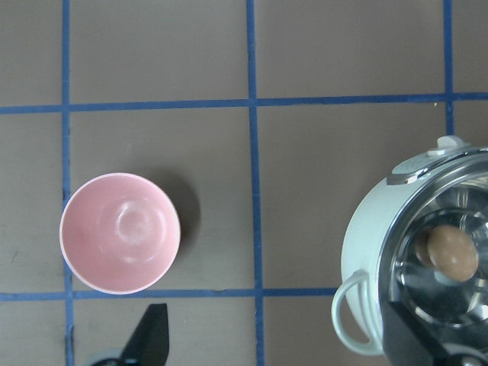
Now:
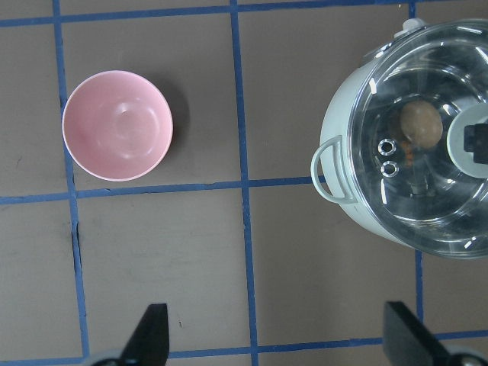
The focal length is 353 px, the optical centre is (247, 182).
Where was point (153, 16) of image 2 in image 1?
[167, 108]
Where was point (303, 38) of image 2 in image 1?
[327, 136]
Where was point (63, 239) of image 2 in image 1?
[56, 343]
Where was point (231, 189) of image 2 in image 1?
[243, 298]
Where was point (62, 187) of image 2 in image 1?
[59, 286]
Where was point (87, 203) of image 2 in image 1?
[84, 305]
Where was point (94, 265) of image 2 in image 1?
out of view
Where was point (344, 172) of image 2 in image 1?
[373, 318]
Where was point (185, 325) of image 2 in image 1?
out of view
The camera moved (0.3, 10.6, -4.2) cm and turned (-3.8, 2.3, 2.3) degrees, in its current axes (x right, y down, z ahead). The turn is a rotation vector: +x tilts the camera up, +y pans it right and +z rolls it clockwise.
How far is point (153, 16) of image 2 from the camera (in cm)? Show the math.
Same point in image 1: (167, 108)
Lens distortion: small
Corrected for the turn = (167, 108) rotated by (3.8, -2.3, -2.3) degrees = (147, 86)
Shift in y = 86 - 16 = 70 px
Pixels from centre = 86 - 182 = -96 px
Depth = (focal length × move down - pixels from centre × move ahead) / shift = (353 × 10.6 - (-96) × (-4.2)) / 70 = (3741.8 - 403.2) / 70 = 3338.6 / 70 = 47.7 cm
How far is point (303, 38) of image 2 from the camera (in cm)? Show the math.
Same point in image 1: (327, 136)
Lens distortion: small
Corrected for the turn = (327, 136) rotated by (3.8, -2.3, -2.3) degrees = (311, 110)
Shift in y = 110 - 38 = 72 px
Pixels from centre = 110 - 182 = -72 px
Depth = (focal length × move down - pixels from centre × move ahead) / shift = (353 × 10.6 - (-72) × (-4.2)) / 72 = (3741.8 - 302.4) / 72 = 3439.4 / 72 = 47.8 cm
